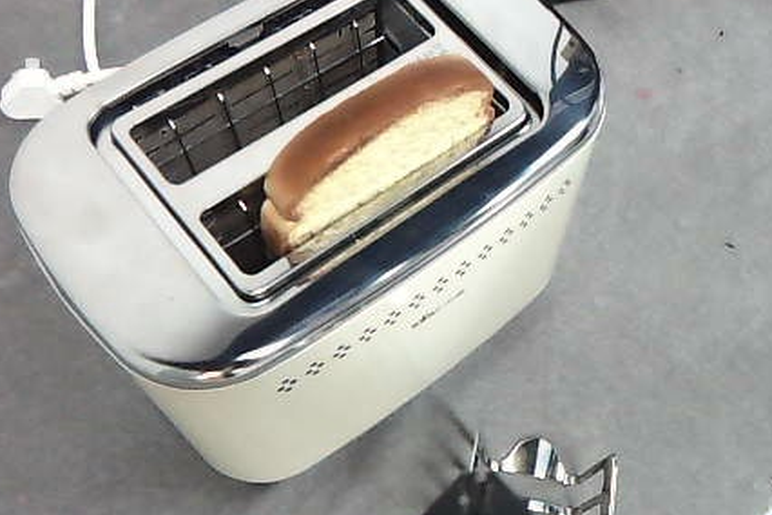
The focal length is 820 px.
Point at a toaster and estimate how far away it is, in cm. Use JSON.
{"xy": [272, 358], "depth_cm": 31.5}
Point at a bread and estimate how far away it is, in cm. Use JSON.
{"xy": [421, 115], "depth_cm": 31.7}
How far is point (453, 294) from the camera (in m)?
0.39
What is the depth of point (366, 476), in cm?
47.8
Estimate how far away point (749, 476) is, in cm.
49.5
